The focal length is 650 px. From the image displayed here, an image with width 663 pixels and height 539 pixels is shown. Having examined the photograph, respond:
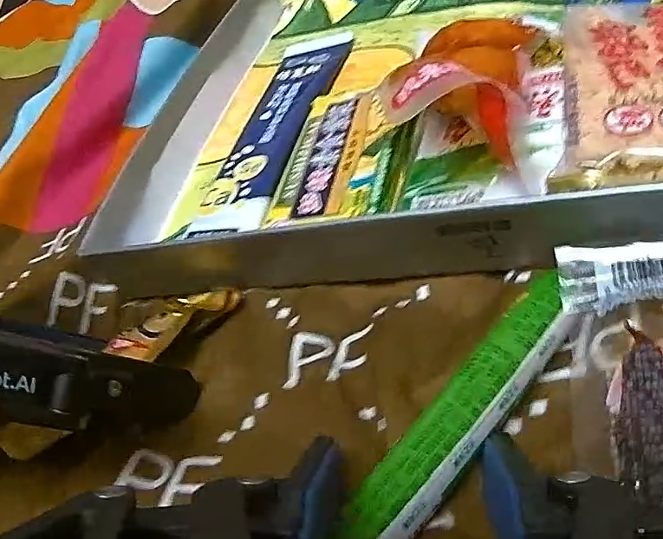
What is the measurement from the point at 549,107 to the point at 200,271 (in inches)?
5.62

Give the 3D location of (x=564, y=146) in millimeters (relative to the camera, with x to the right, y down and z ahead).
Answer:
(72, -39, 191)

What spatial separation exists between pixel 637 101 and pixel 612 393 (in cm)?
10.4

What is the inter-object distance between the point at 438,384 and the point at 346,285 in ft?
0.219

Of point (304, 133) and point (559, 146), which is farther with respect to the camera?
point (304, 133)

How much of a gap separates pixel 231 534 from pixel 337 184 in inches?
7.33

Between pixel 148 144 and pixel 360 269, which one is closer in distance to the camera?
pixel 360 269

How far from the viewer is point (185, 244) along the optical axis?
238 millimetres

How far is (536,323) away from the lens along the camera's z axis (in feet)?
0.527

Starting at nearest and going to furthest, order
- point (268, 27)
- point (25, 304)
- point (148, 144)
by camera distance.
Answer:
point (25, 304) < point (148, 144) < point (268, 27)

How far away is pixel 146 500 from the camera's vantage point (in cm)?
17.7

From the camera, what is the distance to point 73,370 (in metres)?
0.150

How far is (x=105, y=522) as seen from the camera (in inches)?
3.16

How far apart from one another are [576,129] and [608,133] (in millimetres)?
11

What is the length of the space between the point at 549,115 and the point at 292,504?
0.525 ft

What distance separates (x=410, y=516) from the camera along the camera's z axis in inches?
4.93

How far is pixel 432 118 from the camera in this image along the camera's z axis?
26.5 centimetres

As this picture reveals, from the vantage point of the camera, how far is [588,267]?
167 mm

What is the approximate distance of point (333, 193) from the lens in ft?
0.818

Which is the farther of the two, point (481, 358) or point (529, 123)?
point (529, 123)

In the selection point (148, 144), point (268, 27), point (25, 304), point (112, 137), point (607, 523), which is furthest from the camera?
point (268, 27)

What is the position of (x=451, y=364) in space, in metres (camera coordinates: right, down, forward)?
(0.034, 0.027, 0.179)

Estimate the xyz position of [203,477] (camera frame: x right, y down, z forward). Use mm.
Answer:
(-38, 60, 180)
